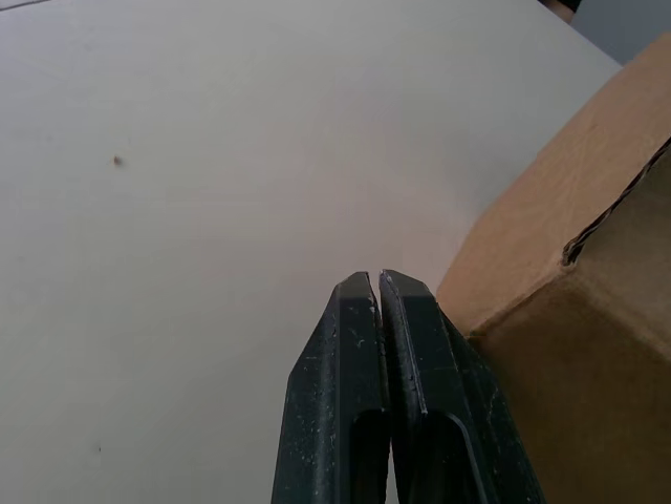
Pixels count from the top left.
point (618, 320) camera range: 6.5 cm
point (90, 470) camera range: 8.2 cm
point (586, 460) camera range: 7.4 cm
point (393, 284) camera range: 8.3 cm
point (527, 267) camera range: 7.5 cm
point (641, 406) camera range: 6.6 cm
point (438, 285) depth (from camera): 13.7 cm
